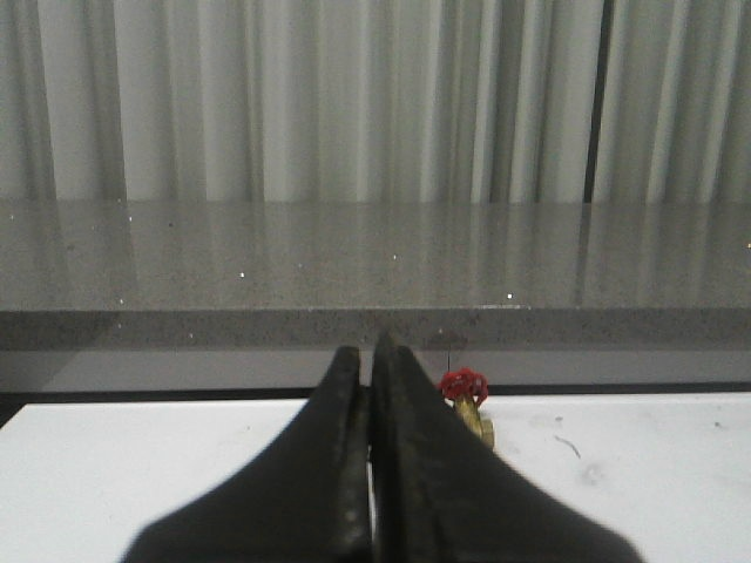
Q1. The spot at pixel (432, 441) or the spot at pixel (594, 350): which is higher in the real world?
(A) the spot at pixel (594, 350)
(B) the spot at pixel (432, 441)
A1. B

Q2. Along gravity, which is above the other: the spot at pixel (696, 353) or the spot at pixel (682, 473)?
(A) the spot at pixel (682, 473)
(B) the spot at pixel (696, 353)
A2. B

